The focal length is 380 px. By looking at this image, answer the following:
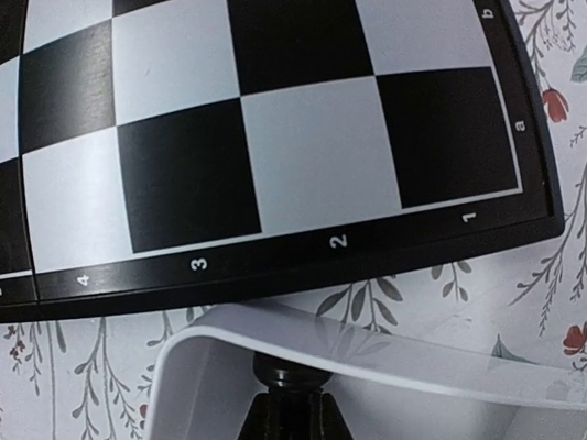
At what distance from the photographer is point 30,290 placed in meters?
0.084

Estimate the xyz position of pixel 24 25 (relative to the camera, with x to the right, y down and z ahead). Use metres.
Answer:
(-0.082, -0.059, 0.083)

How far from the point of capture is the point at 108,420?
99mm

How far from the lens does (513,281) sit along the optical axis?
3.82 inches

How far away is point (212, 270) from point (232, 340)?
2.5 cm

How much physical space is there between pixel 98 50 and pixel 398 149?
8.0cm

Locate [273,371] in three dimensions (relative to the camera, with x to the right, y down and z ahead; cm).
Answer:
(-0.5, 3.5, 8.1)

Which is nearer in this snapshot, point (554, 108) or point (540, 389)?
point (540, 389)

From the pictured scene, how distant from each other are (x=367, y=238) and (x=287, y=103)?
35mm

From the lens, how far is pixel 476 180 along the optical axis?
0.267 ft

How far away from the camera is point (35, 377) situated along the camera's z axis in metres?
0.100

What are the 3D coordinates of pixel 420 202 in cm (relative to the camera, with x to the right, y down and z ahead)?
(2.9, -0.4, 8.2)

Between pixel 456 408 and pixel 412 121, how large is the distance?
83mm

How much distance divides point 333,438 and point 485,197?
0.064 metres

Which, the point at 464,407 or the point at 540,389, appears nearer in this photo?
the point at 540,389

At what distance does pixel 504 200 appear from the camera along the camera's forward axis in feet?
0.267

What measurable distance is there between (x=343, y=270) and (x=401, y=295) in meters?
0.026

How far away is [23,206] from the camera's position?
0.274 ft

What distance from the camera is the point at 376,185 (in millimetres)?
82

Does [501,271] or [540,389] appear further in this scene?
[501,271]

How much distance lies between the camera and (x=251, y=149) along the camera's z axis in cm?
8.2
